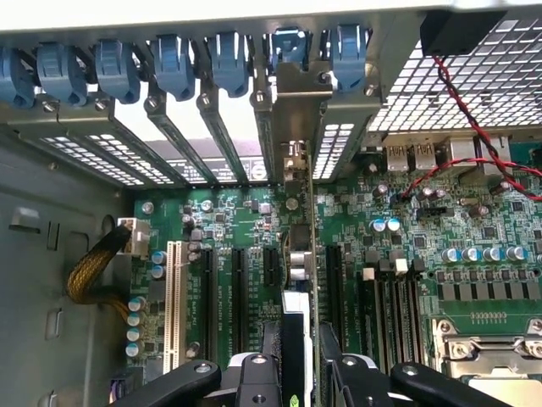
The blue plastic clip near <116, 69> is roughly 1.3 cm across.
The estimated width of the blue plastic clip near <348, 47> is 1.2 cm.
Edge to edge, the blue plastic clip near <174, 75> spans 1.2 cm.
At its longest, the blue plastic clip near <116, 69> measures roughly 2.0 cm.
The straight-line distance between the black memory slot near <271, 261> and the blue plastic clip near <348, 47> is 14.2 cm.
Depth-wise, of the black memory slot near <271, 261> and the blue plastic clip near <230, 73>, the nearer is the blue plastic clip.
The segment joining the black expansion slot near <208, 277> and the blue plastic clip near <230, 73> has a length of 14.2 cm.
